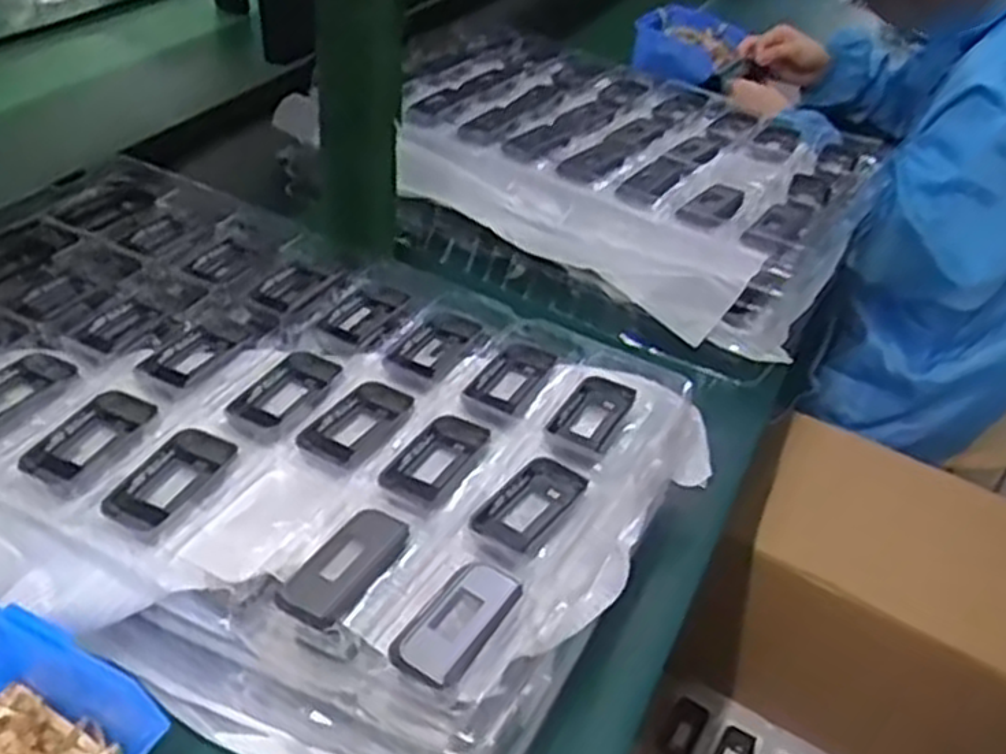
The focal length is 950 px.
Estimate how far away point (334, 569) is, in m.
0.48
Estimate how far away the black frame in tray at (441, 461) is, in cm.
55.6
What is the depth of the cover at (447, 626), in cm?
46.7
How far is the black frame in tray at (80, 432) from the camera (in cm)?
53.2
